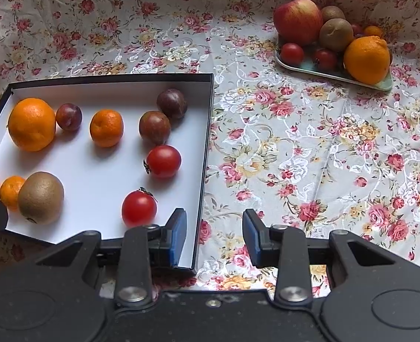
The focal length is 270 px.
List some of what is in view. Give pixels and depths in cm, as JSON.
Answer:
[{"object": "tray", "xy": [318, 70], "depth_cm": 34.4}, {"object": "floral cloth", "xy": [318, 145], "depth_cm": 28.9}, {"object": "apple", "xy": [297, 20], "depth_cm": 31.7}, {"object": "orange", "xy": [367, 60], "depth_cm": 28.5}]

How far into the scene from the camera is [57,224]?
0.258 metres

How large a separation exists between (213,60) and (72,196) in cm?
25.9

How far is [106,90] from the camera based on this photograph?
32.2 cm

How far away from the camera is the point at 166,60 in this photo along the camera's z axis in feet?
1.226

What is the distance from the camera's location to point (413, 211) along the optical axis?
0.240 m

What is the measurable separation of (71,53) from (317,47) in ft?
1.318

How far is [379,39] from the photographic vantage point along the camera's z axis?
277 mm

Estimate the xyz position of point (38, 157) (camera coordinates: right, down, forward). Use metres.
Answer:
(-0.218, -0.012, 0.300)

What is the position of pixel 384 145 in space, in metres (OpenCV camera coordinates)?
(0.209, -0.026, 0.281)

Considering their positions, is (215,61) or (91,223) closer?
(91,223)

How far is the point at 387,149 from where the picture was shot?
0.909 ft

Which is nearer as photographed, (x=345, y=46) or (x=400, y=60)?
(x=345, y=46)

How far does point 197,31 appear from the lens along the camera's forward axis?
40.5cm

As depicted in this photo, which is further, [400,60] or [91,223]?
[400,60]

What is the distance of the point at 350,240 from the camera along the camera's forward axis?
8.0cm

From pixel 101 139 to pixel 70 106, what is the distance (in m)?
0.070

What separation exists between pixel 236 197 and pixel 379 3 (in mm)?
386
